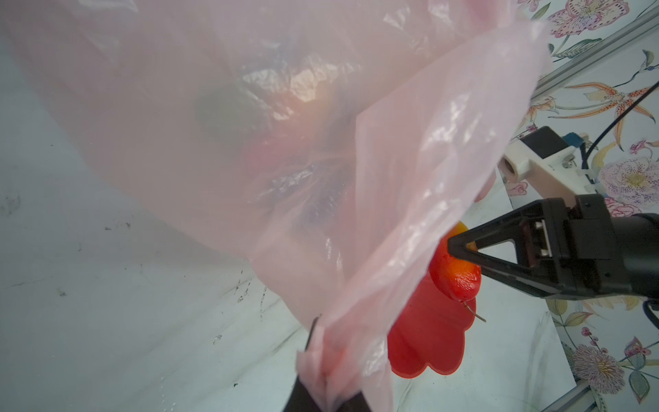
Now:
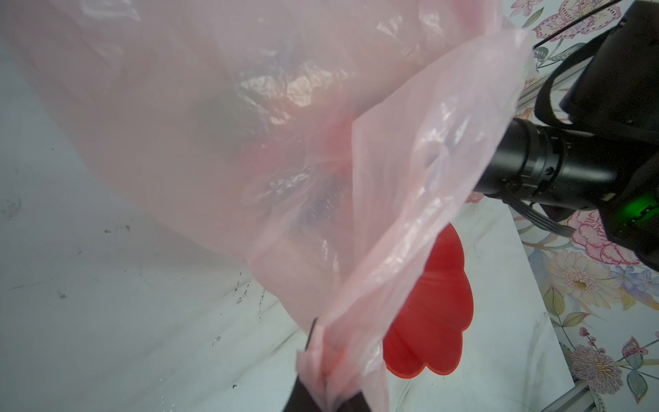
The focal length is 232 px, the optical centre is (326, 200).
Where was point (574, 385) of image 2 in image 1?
[575, 385]
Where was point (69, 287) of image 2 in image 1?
[69, 284]
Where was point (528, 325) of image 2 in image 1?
[530, 325]
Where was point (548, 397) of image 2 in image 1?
[550, 396]
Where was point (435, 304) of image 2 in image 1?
[437, 303]
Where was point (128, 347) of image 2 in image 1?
[128, 345]
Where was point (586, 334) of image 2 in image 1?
[588, 333]
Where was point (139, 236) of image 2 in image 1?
[139, 233]
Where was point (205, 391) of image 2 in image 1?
[206, 389]
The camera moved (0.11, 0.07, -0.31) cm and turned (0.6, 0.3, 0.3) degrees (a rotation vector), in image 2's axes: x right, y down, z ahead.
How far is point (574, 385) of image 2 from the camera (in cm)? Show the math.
Match in image 1: (575, 385)
Lens distortion: small, but non-square pixels can throw off triangulation
Depth by eye ≈ 52.2 cm
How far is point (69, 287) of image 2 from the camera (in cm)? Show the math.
Match in image 1: (69, 284)
Lens distortion: small
With the camera's turn undone = (69, 284) rotated by (-0.6, -0.3, -0.3) degrees = (66, 289)
Parallax in x = 66 - 69 = -3 px, too small to triangulate
Depth by eye ≈ 17.3 cm
